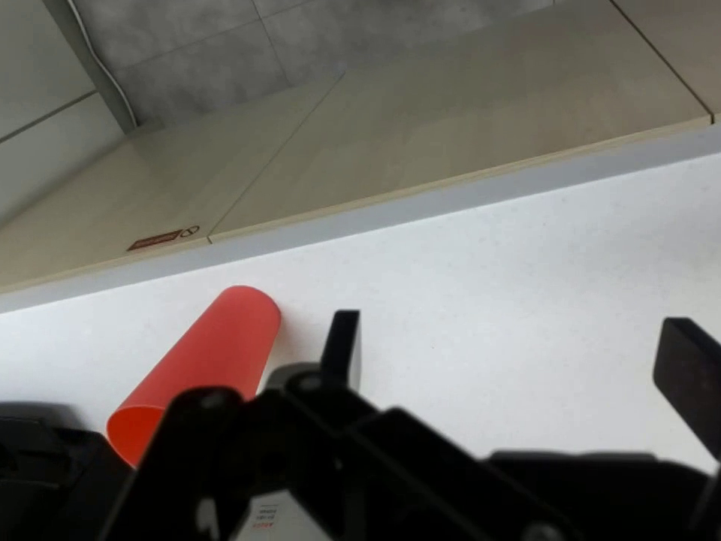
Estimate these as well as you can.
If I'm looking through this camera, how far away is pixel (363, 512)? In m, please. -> 0.099
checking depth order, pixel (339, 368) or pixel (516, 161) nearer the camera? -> pixel (339, 368)
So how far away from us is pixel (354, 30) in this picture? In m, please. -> 1.225
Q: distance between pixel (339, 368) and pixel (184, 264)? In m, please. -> 0.426
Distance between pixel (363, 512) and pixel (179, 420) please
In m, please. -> 0.038
